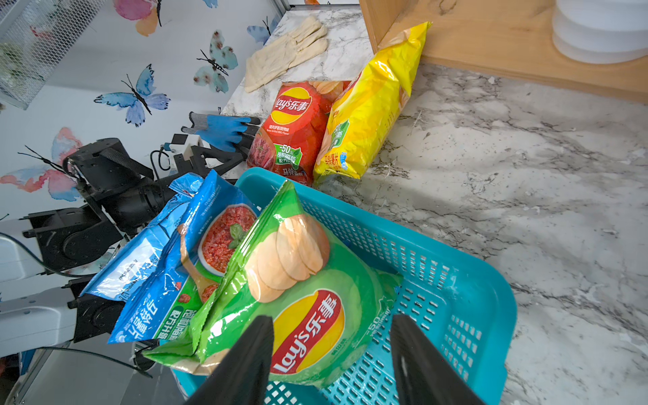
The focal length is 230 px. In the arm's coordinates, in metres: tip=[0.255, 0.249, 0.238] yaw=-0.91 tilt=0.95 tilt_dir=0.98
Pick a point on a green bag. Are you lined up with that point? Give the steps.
Green bag: pixel (295, 277)
Going straight down, the gripper lands at: (399, 317)
Offset right in the image ~ -0.048 m
Offset up in the image ~ 0.027 m
Image right, in the arm's axes = (cos(yaw), sin(yaw)) = (cos(-0.91), sin(-0.91)) = (0.614, -0.790)
Image up, in the arm's axes = (-sin(yaw), cos(yaw)) = (0.790, 0.614)
Move = offset right * image right + offset up * image up = -0.048 * (0.614, -0.790) + 0.027 * (0.790, 0.614) = (-0.008, 0.054) m
Target = tip + move = (0.255, 0.249) + (-0.008, 0.054) = (0.247, 0.303) m
Distance to move = sqrt((-0.008)**2 + 0.054**2) = 0.055 m
Lined up (within 0.02 m)? 0.055 >= 0.02, so no
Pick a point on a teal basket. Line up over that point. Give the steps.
Teal basket: pixel (455, 296)
Going straight down, the gripper lands at: (399, 317)
Offset right in the image ~ 0.066 m
Offset up in the image ~ 0.021 m
Image right, in the arm's axes = (cos(yaw), sin(yaw)) = (cos(-0.91), sin(-0.91)) = (0.614, -0.790)
Image up, in the arm's axes = (-sin(yaw), cos(yaw)) = (0.790, 0.614)
Move = offset right * image right + offset up * image up = 0.066 * (0.614, -0.790) + 0.021 * (0.790, 0.614) = (0.057, -0.039) m
Target = tip + move = (0.255, 0.249) + (0.057, -0.039) = (0.312, 0.210) m
Distance to move = sqrt(0.057**2 + (-0.039)**2) = 0.069 m
Lined up already (within 0.02 m)? 0.069 >= 0.02, so no
